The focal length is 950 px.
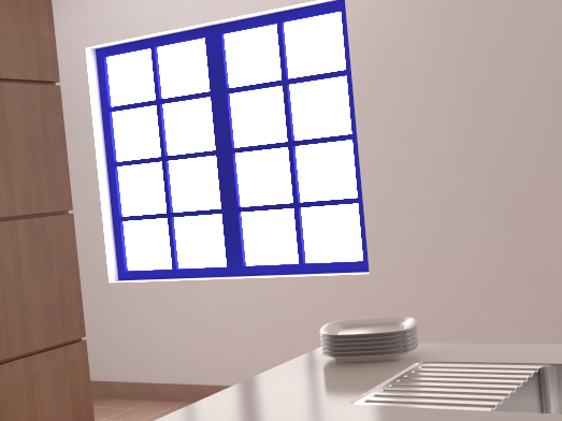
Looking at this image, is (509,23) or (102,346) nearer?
(509,23)

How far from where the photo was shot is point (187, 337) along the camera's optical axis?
5506 mm

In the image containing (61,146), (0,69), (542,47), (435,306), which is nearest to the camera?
(0,69)

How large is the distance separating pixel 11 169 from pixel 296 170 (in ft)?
8.67

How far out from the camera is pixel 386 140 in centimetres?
484

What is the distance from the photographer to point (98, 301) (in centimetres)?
581

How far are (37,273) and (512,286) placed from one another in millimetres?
2568

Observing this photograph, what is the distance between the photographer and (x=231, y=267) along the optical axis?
5444 millimetres

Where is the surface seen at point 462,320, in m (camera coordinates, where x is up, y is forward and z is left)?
(-0.54, 4.72, -0.89)

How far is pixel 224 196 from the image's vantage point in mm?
5431

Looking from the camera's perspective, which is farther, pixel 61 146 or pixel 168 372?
pixel 168 372

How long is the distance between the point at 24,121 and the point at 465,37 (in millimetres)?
2519

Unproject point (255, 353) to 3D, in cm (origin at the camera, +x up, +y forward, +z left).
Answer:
(-80, 530, 14)

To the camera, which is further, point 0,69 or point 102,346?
point 102,346

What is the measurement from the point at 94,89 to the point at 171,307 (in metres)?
1.41

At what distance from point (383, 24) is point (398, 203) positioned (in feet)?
2.95

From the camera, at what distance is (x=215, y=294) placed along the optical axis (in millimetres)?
5396

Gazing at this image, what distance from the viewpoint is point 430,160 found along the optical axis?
4.74 meters

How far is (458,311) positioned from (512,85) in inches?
44.1

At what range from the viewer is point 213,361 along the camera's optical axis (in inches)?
214

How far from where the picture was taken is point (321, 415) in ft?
5.77

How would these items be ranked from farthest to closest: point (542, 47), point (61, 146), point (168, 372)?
point (168, 372) → point (542, 47) → point (61, 146)

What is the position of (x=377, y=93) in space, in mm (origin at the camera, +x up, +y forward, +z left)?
(586, 4843, -484)
